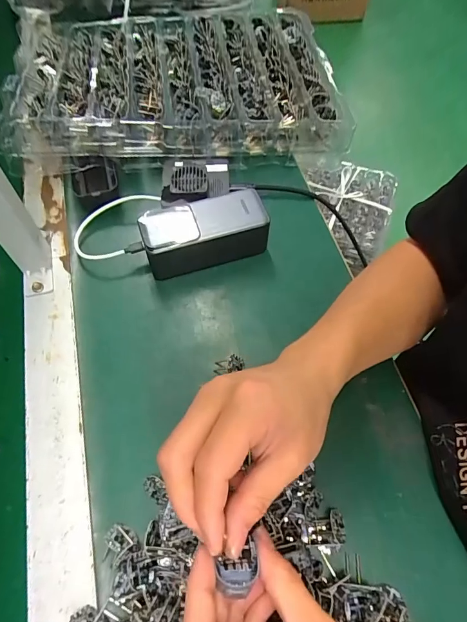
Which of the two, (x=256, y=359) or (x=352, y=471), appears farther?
(x=256, y=359)

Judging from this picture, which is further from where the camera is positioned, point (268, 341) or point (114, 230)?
point (114, 230)

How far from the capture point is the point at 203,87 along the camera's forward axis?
1.529 ft

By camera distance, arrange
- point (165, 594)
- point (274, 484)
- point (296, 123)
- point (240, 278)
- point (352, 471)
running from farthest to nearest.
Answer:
point (296, 123), point (240, 278), point (352, 471), point (165, 594), point (274, 484)

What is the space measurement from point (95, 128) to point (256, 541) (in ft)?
1.41

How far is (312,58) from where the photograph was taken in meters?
0.53

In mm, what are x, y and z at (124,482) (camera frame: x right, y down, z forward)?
(-94, 147, 328)

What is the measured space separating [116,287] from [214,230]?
123mm

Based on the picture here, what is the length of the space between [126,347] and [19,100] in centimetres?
30.8

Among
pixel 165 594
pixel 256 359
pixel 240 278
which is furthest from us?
pixel 240 278

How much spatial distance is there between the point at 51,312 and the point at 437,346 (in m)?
0.37

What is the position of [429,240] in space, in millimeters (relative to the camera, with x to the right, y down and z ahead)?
(169, -60, 340)

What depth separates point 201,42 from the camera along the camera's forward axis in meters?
0.54

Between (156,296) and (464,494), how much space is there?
1.031 ft

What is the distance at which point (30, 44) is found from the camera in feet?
1.68

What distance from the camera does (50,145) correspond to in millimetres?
426

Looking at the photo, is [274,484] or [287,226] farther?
[287,226]

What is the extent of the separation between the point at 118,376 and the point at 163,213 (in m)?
0.17

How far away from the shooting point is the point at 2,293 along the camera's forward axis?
1.380ft

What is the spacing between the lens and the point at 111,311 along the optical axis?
39.6cm

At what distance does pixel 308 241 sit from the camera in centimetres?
45.5

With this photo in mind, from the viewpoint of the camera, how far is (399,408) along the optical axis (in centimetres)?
35.6

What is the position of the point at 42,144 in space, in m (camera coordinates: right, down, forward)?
(-0.210, -0.184, 0.426)
